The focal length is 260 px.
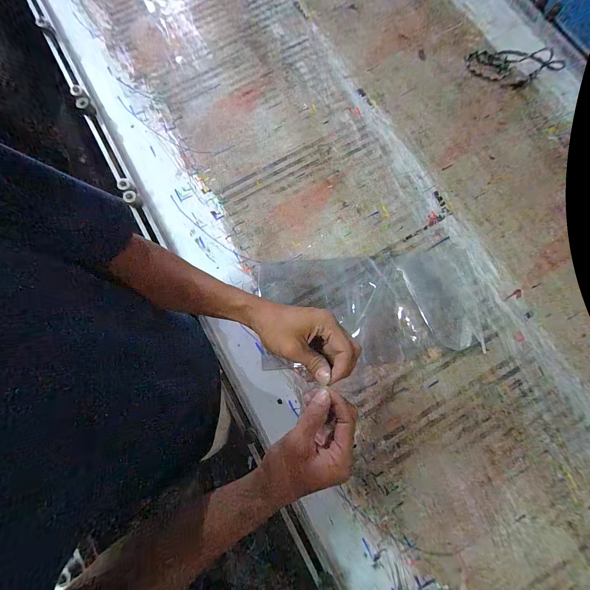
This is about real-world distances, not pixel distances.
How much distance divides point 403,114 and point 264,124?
371 millimetres

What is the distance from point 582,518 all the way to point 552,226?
612mm

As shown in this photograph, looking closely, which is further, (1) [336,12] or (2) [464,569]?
(1) [336,12]

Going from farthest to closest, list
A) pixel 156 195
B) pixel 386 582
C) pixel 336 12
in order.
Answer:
pixel 336 12
pixel 156 195
pixel 386 582

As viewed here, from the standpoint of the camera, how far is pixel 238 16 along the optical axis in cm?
76.7

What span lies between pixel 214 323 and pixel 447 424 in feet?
1.785

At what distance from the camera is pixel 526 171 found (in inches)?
25.64

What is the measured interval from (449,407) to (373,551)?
12.50 inches

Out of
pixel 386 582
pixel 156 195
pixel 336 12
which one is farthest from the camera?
pixel 336 12

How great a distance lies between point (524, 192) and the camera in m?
0.642

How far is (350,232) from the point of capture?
0.645 m

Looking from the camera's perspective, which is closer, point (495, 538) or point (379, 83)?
point (495, 538)

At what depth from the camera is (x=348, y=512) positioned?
53.3cm

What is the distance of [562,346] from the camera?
579 millimetres

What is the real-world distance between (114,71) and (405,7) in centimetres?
82.7

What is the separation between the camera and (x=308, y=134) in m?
0.694

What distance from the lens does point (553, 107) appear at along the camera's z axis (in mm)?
679

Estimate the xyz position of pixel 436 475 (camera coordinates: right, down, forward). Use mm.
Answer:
(287, 367, 537)

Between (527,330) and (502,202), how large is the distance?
0.308 meters

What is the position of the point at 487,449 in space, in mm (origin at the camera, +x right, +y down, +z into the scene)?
(398, 319, 546)

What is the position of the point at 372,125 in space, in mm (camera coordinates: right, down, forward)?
(202, -444, 691)

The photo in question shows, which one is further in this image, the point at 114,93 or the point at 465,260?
the point at 114,93

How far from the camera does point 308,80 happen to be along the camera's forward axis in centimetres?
72.2
